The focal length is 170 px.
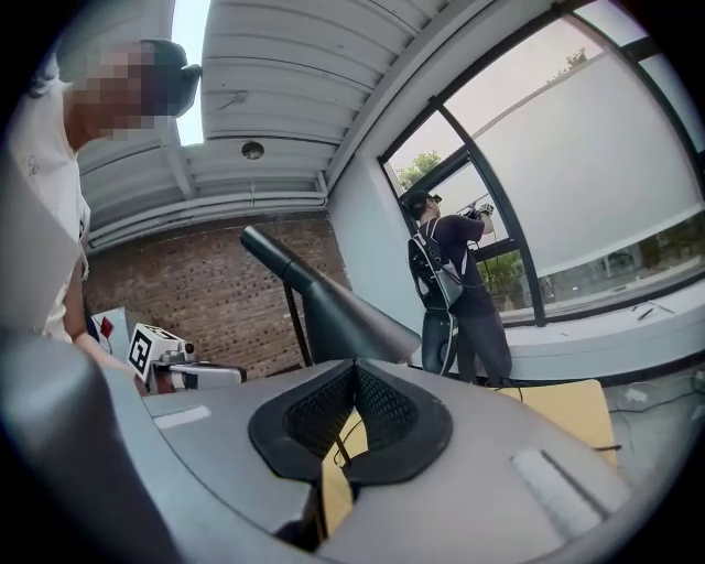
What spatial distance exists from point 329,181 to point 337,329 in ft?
8.236

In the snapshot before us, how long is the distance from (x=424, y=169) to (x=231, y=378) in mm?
2017

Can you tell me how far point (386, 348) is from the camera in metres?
0.176

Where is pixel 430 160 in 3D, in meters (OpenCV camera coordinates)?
(0.743, -1.204, 1.385)

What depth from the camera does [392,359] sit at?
0.547 feet

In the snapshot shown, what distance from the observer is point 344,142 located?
1710mm

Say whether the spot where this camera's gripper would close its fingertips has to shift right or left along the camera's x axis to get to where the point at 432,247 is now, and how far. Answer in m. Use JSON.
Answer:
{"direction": "right", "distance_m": 0.434}

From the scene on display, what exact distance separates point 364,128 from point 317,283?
2.037 metres

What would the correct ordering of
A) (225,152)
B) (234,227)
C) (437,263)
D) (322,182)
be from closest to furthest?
(437,263) < (225,152) < (234,227) < (322,182)

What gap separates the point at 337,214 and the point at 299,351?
6.713ft

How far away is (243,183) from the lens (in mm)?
1844

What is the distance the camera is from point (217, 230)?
1.794 meters

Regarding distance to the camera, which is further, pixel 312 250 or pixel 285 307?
pixel 312 250

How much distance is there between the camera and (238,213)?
1.857 metres

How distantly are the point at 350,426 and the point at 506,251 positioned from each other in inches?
59.15

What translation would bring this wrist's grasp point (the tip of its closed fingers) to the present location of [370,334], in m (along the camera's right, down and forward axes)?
(0.024, 0.009, 0.079)

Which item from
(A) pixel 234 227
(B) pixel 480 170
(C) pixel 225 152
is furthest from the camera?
(A) pixel 234 227

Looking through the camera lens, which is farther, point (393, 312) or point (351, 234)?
point (351, 234)

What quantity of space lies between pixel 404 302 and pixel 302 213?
2.008m

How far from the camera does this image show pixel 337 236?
101.17 inches

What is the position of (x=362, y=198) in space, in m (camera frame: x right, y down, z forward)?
(0.082, -0.976, 1.886)

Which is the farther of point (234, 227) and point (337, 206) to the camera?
point (337, 206)

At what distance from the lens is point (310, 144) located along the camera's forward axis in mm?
1676

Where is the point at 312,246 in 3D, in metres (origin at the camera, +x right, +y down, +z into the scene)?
(-0.651, -0.503, 2.406)

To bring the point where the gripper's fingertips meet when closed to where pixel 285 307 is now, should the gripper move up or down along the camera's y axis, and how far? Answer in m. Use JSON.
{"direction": "down", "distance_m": 0.310}

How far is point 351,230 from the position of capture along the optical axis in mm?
2215

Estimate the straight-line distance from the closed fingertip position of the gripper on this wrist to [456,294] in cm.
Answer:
91.1
